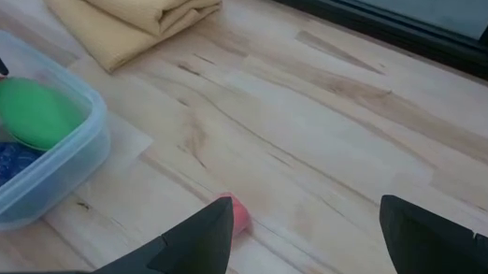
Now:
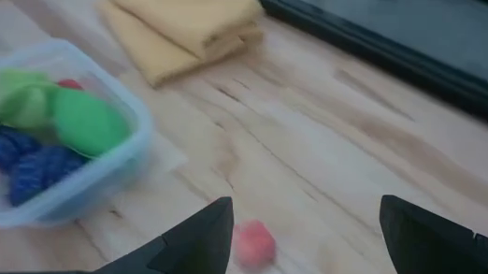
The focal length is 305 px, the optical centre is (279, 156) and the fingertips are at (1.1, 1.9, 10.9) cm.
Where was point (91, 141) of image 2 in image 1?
[42, 134]
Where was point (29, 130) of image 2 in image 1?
out of view
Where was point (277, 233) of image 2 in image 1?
[250, 203]
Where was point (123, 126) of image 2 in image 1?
[77, 115]
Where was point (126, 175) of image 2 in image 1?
[87, 164]
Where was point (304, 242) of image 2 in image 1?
[279, 209]
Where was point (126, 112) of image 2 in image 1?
[78, 100]
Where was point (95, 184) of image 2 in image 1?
[50, 177]
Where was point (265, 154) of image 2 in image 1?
[232, 126]
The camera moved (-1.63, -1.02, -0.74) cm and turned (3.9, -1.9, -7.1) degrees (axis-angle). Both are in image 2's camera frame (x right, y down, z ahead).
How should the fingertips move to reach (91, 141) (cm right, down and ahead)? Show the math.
Match in image 1: (42, 134)
Lens distortion: small
Corrected for the turn = (42, 134) rotated by (-3.9, 1.9, 7.1) degrees = (62, 127)
Disparity in x = 62 − 91 = -29 px
Pixels from centre = 62 − 279 = -217 px
Depth = (focal length × move right − pixels from centre × move ahead) / disparity = (305 × (-1.63) − (-217) × (-0.74)) / (-29) = (-497.15 − 160.58) / (-29) = -657.73 / (-29) = 22.7 cm
Right of the camera = (x − centre x) × depth / focal length = (91 − 279) × 22.7 / 305 = -14.0 cm
Down from the camera = (y − centre y) × depth / focal length = (141 − 156) × 22.7 / 305 = -1.1 cm
Offset = (right, down, depth) − fingertips = (-14.0, -1.1, 22.7) − (1.1, 1.9, 10.9) = (-15.1, -3.0, 11.8) cm
Between the fingers? no
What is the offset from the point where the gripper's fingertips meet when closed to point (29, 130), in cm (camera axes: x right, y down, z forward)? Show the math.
Match in image 1: out of view, so can't triangulate
Depth by eye ≈ 25.4 cm
Right of the camera ≈ -21.1 cm
Down from the camera ≈ -2.2 cm
Offset = (right, down, depth) − fingertips = (-21.1, -2.2, 25.4) − (1.1, 1.9, 10.9) = (-22.2, -4.1, 14.5) cm
Between the fingers? no
